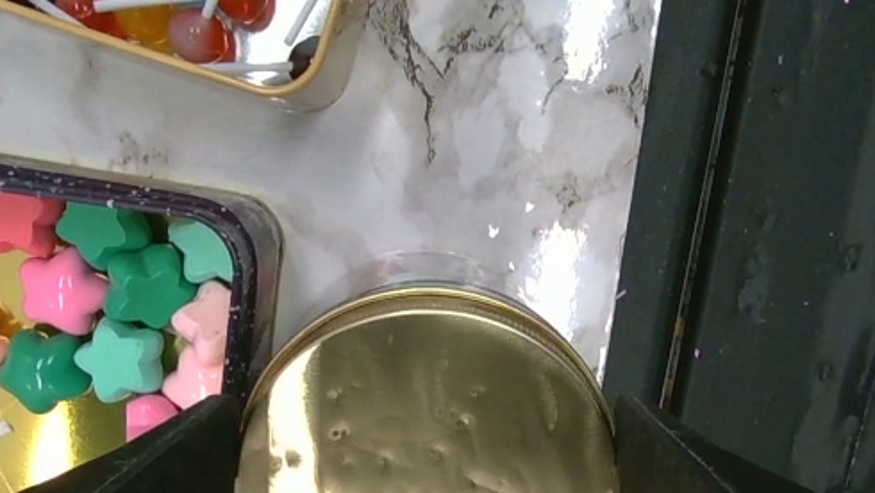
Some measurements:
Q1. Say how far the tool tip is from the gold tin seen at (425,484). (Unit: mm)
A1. 15 millimetres

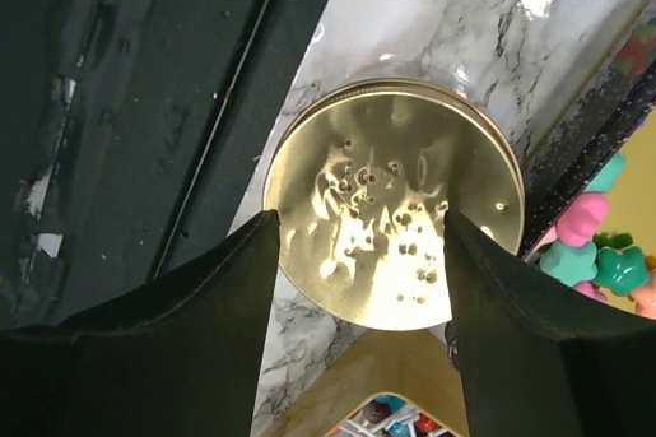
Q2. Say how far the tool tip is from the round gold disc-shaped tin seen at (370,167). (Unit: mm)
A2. 17 millimetres

